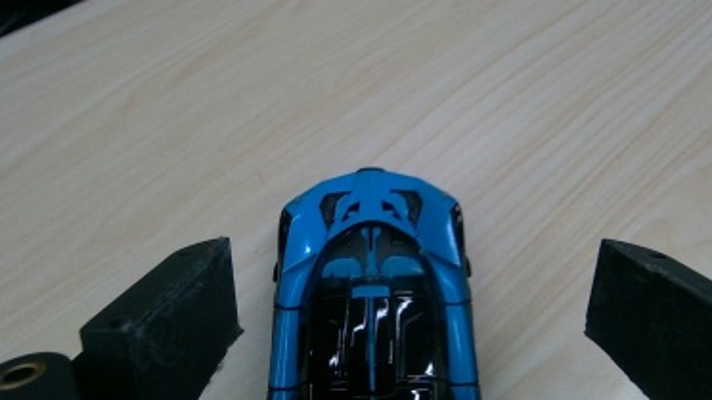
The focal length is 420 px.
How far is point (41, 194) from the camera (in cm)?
19.7
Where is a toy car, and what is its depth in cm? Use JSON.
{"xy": [374, 385], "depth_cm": 11.2}
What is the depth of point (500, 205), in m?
0.180
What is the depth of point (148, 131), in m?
0.214
